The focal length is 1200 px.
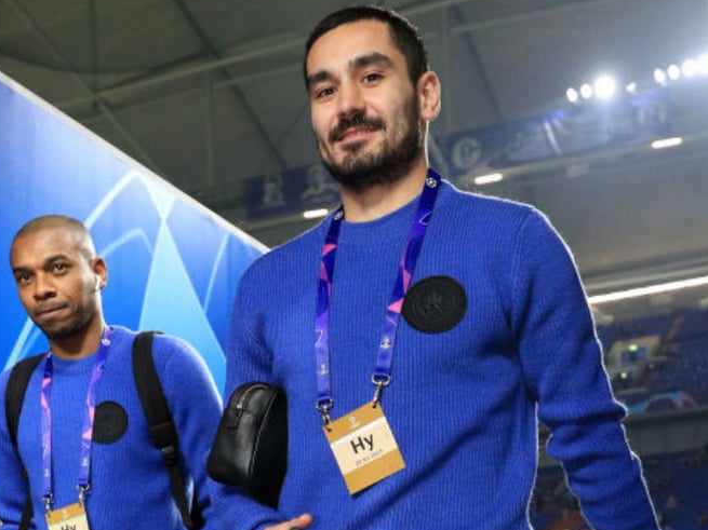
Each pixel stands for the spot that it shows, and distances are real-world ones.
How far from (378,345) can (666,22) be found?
1262 cm

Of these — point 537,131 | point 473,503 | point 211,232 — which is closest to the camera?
point 473,503

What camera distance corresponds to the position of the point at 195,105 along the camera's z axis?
14394 mm

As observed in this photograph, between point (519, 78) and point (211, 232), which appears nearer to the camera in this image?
point (211, 232)

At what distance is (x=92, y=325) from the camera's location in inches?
109

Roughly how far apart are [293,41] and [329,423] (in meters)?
12.2

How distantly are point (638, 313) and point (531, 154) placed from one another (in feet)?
24.1

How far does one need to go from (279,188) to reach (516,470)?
11986 mm

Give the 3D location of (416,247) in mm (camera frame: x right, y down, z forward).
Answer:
(82, -23, 1587)

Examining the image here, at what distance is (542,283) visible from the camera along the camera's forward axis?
1558mm

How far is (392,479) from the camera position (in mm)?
1465

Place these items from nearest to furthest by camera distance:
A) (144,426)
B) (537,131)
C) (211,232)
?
(144,426) < (211,232) < (537,131)

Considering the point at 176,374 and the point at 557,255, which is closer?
the point at 557,255

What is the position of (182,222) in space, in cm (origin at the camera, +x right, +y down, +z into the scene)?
(-67, -16, 466)

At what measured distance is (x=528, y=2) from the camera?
13408 mm

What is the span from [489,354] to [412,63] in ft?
1.45

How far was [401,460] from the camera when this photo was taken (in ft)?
4.82

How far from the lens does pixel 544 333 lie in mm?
1546

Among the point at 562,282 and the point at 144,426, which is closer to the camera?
the point at 562,282

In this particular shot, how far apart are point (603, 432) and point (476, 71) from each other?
12.9 m

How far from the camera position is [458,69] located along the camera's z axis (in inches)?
556

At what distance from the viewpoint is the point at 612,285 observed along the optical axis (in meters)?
16.1

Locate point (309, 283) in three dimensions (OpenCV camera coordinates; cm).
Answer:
(-6, 3, 165)
